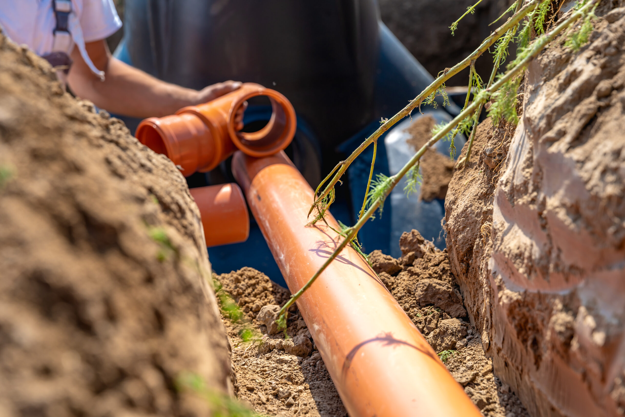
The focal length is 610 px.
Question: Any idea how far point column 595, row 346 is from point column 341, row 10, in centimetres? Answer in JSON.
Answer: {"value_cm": 89.2}

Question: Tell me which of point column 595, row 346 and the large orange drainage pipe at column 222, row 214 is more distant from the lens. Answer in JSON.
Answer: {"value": "large orange drainage pipe at column 222, row 214"}

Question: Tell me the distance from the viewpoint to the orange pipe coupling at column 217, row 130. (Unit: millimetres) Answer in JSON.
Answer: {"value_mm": 1022}

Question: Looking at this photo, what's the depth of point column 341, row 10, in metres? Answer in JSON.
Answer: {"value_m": 1.237}

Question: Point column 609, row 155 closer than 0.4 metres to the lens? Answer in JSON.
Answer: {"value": false}

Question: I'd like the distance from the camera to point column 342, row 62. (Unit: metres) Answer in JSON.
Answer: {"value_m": 1.255}

